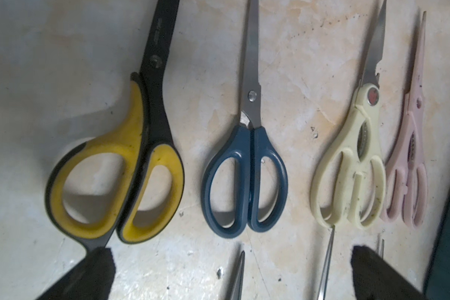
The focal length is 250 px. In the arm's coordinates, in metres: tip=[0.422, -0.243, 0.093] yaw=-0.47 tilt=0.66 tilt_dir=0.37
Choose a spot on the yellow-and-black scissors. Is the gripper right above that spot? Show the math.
Yellow-and-black scissors: at (138, 132)
Spot straight below the gripper: (183, 202)
Gap right in the image: about -0.028 m
Gap up in the image: about 0.043 m
Image right, in the arm's axes = (cos(yaw), sin(yaw)) = (cos(-0.47), sin(-0.47)) = (0.892, -0.453)
Image up, in the arm's axes = (-sin(yaw), cos(yaw)) = (0.453, 0.892)
Move = gap right * image right + gap up * image up = -0.028 * (0.892, -0.453) + 0.043 * (0.453, 0.892) = (-0.005, 0.051) m
Goal = tip + move = (0.422, -0.243) + (-0.005, 0.051) = (0.417, -0.192) m
Length of the move = sqrt((-0.005)^2 + 0.051^2) = 0.051 m
Lined up (within 0.02 m)? 0.051 >= 0.02, so no
